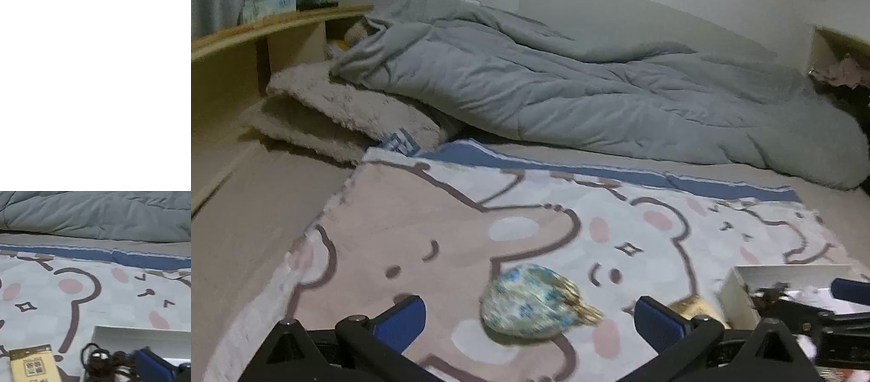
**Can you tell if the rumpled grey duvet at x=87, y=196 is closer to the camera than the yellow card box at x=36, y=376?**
no

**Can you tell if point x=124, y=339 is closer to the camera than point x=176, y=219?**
yes

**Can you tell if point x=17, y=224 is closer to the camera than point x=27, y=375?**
no

